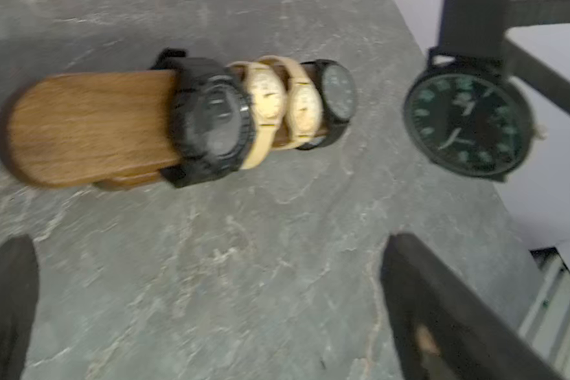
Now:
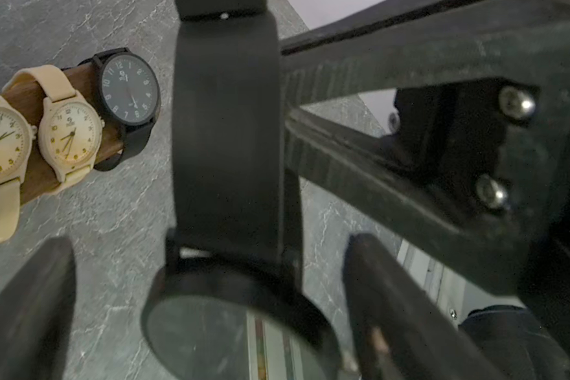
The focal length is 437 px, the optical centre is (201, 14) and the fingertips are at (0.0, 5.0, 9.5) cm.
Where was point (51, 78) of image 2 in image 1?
[293, 66]
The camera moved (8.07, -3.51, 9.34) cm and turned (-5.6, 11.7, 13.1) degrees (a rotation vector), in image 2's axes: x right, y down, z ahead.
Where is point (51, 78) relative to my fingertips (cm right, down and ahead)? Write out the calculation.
Same point in image 1: (293, 66)
Lens distortion: small
With the camera's turn undone = (293, 66) rotated by (5.6, -11.7, -13.1) degrees = (207, 11)
Parallax in x = 207 - 51 = 156 px
Pixels from centre = 207 - 201 = 6 px
Depth = (focal length * move right - pixels from centre * move ahead) / parallax = (437 * 8.07 - 6 * 9.34) / 156 = (3526.59 - 56.04) / 156 = 3470.55 / 156 = 22.2 cm
Right of the camera ≈ -7.6 cm
Down from the camera ≈ 3.1 cm
Offset = (right, down, depth) - fingertips = (-7.6, 3.1, 22.2) - (0.0, 5.0, 9.5) = (-7.6, -1.9, 12.7) cm
Between the fingers? no
